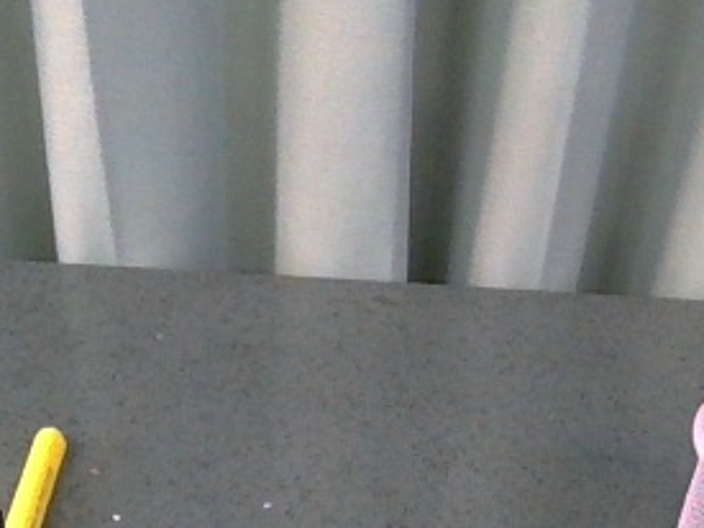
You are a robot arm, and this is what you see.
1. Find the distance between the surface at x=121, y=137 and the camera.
0.622 metres
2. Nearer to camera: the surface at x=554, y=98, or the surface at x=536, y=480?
The surface at x=536, y=480
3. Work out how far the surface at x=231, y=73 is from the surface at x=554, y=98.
0.197 metres
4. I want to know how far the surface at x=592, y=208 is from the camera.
0.670 metres
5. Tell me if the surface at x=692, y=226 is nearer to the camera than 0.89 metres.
Yes
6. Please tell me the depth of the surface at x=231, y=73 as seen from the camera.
0.642 metres
